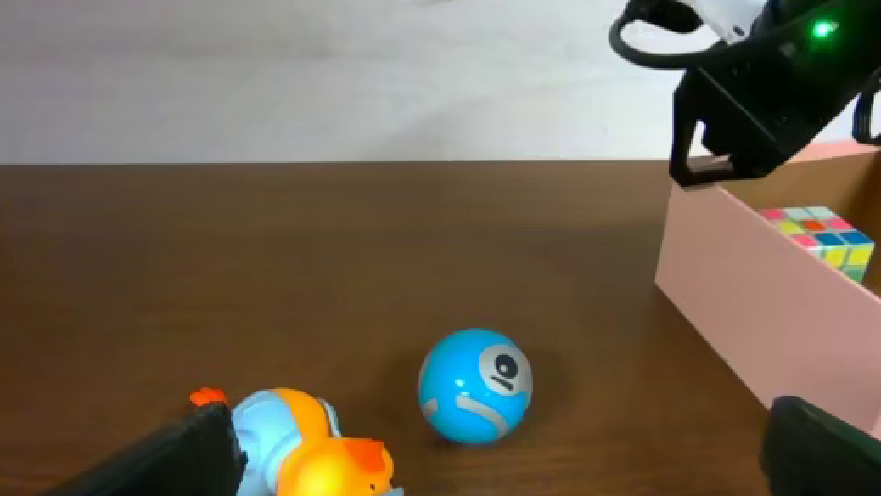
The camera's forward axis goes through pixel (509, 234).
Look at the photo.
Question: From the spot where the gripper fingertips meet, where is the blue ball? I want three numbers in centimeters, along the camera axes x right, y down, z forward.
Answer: (-1.3, 3.1, 16.6)

